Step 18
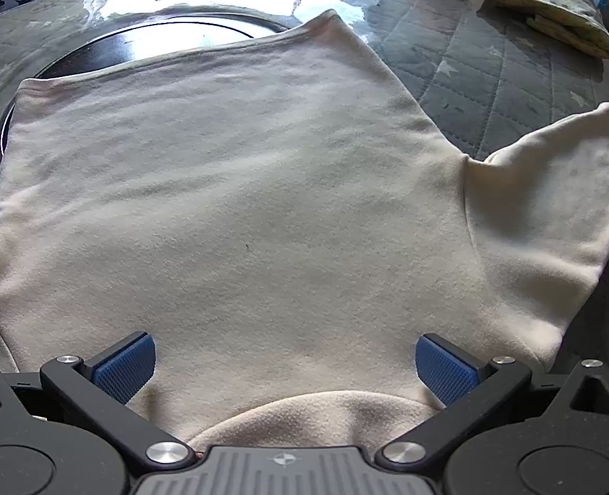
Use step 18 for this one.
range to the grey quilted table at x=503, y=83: 301 millimeters
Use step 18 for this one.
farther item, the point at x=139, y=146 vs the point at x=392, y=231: the point at x=139, y=146
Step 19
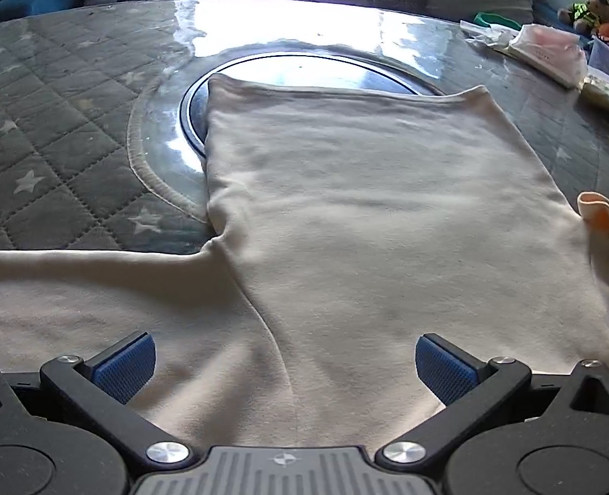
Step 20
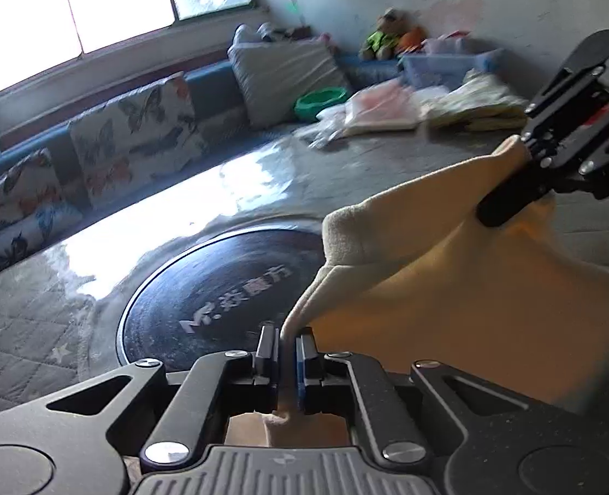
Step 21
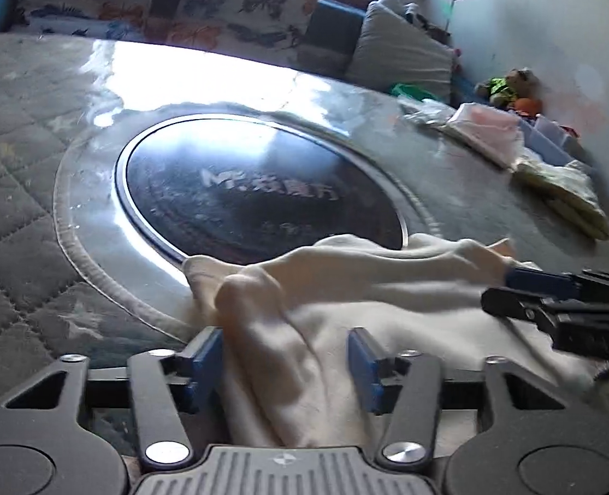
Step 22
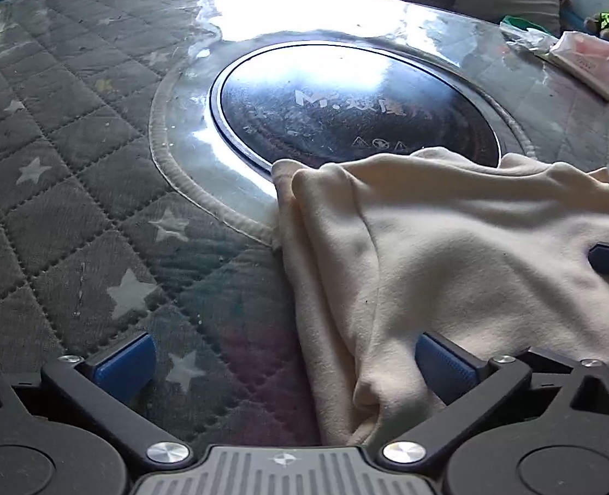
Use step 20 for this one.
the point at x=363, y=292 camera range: 161 millimeters
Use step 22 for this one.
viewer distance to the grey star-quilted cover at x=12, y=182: 202 millimeters
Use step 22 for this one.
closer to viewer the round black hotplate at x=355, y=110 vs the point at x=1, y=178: the point at x=1, y=178
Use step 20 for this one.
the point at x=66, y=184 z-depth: 1608 millimeters
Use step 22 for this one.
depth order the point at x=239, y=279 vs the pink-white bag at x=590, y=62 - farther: the pink-white bag at x=590, y=62
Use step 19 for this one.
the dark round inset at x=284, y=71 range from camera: 384 millimeters
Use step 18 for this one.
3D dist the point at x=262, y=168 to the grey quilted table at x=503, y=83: 233 millimeters
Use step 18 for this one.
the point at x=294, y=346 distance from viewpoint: 163 millimeters
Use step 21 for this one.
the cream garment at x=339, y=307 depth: 200 millimeters
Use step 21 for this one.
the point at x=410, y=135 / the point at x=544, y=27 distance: 1895 millimeters
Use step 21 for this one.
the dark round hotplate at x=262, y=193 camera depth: 308 millimeters
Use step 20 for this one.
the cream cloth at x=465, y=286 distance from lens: 175 millimeters
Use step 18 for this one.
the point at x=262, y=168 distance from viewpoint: 222 millimeters
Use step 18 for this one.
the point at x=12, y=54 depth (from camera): 323 millimeters
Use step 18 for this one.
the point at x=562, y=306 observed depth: 170 millimeters
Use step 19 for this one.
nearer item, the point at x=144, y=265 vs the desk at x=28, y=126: the point at x=144, y=265
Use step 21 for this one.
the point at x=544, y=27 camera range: 1659 millimeters
